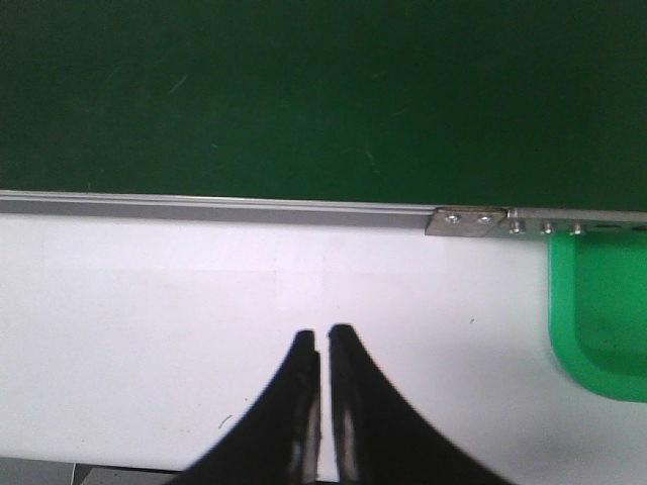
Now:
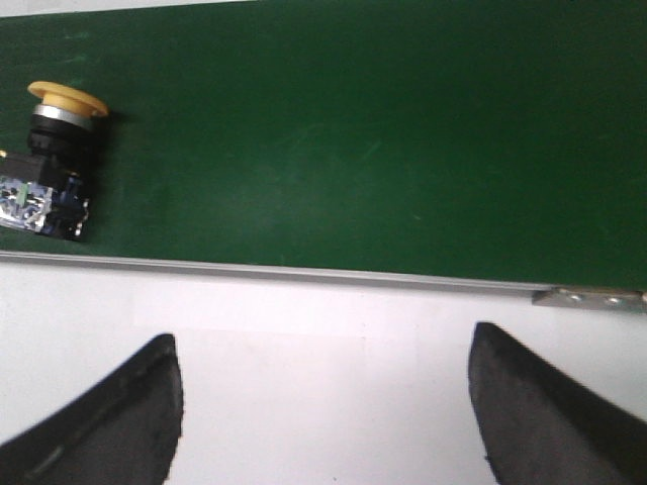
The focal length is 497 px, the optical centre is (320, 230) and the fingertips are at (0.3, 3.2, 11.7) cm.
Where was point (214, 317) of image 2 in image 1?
[128, 258]
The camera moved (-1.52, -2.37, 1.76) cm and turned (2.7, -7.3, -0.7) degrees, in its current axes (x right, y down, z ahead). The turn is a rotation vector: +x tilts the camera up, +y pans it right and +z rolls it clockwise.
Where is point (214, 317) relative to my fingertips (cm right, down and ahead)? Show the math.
Same point in image 1: (128, 258)
Lens distortion: small
With the camera's turn undone = (128, 258) rotated by (-2.7, 7.3, 0.7) degrees = (197, 278)
Parallax in y = 278 - 317 = -39 px
Pixels from centre = 278 - 230 = 48 px
Depth = (focal length * move down - pixels from centre * move ahead) / parallax = (497 * (-2.37) - 48 * 1.76) / (-39) = (-1177.89 - 84.48) / (-39) = -1262.37 / (-39) = 32.4 cm
Right of the camera = (x - centre x) * depth / focal length = (214 - 320) * 32.4 / 497 = -6.9 cm
Down from the camera = (y - centre y) * depth / focal length = (317 - 230) * 32.4 / 497 = 5.7 cm
From the fingertips = (right, down, depth) - fingertips = (-6.9, 5.7, 32.4) - (0.3, 3.2, 11.7) = (-7.2, 2.5, 20.7) cm
Between the fingers? no
